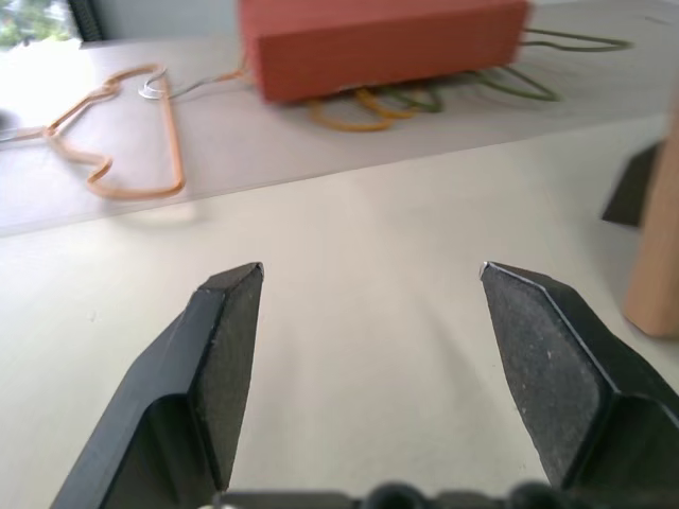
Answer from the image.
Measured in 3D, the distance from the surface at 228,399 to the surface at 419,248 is 5.5 inches.
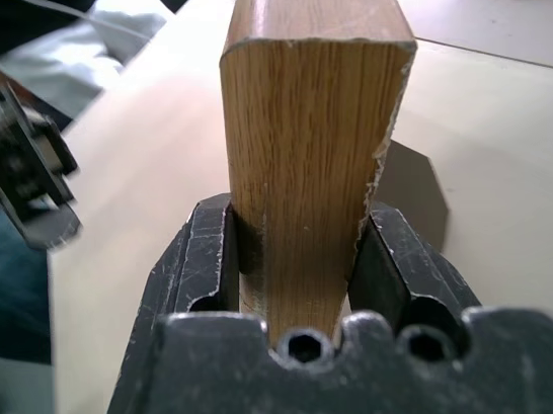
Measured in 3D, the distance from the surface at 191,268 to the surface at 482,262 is 6.2 inches.
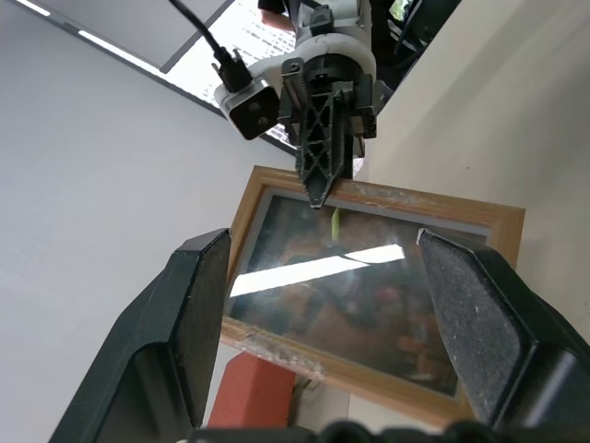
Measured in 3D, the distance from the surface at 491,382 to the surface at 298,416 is 14.7 inches.
